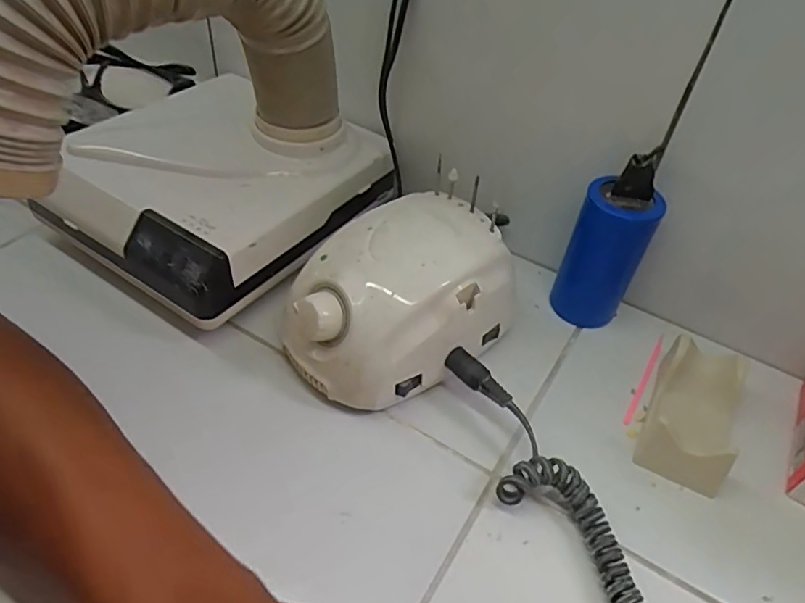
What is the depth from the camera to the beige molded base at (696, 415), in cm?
35.2
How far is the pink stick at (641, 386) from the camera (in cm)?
38.9
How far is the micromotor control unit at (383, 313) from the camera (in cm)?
36.0
